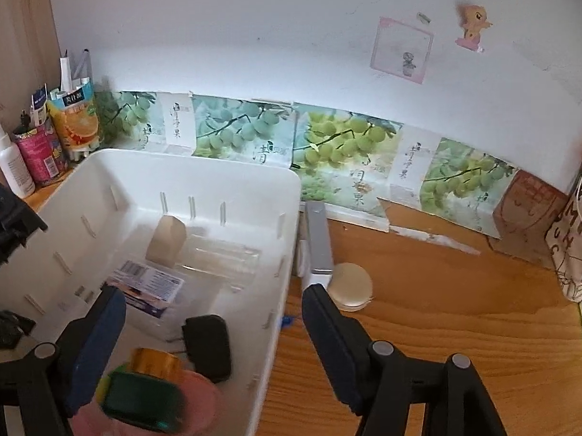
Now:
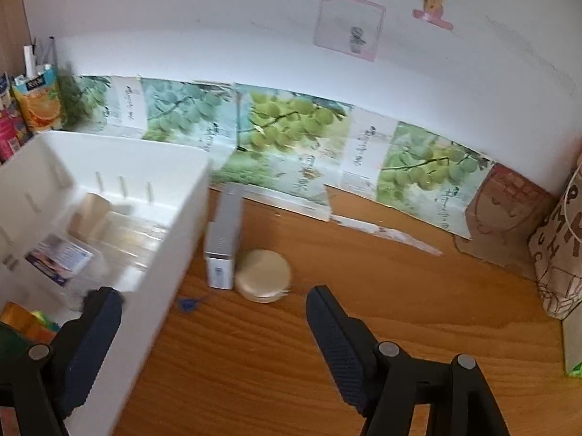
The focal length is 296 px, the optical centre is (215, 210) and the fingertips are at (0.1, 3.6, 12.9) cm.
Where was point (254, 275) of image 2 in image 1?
[342, 287]
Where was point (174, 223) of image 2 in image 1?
[280, 243]
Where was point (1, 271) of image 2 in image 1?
[77, 305]
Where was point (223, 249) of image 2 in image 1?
[325, 264]
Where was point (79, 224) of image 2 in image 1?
[165, 250]
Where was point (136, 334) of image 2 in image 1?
[253, 358]
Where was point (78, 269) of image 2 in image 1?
[172, 298]
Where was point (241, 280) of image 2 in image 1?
[332, 293]
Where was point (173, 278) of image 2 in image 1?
[281, 298]
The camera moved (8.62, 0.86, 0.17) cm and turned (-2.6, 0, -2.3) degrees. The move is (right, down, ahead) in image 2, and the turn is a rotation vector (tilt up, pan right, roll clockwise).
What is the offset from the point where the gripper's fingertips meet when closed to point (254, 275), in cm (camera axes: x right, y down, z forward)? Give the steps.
In image 1: (342, 287)
Lens distortion: too large to triangulate
Depth by eye ≈ 26.2 cm
Right of the camera ≈ 3.6 cm
Down from the camera ≈ 5.9 cm
From the fingertips = (right, down, depth) − fingertips = (3.6, 5.9, 26.2) − (0.1, 3.6, 12.9) = (3.5, 2.3, 13.3) cm
If I closed now, would that point be between the fingertips? no
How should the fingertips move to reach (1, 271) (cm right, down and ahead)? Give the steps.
In image 1: (77, 305)
Lens distortion: too large to triangulate
Depth by eye ≈ 22.4 cm
Right of the camera ≈ -20.4 cm
Down from the camera ≈ 5.8 cm
From the fingertips = (right, down, depth) − fingertips = (-20.4, 5.8, 22.4) − (0.1, 3.6, 12.9) = (-20.5, 2.2, 9.5) cm
If I closed now, would that point be between the fingertips? no
